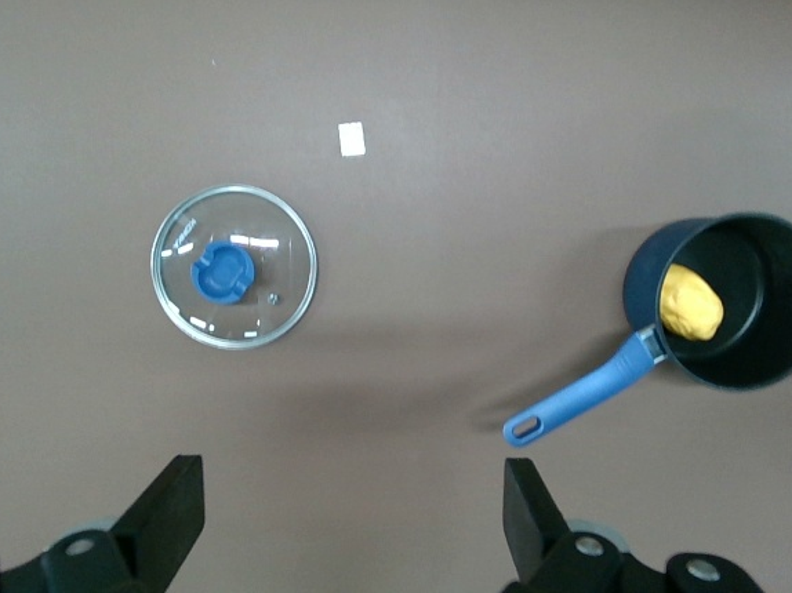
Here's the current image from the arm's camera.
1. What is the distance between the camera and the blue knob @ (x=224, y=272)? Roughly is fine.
51 centimeters
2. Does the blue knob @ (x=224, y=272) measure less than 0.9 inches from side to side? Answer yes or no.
no
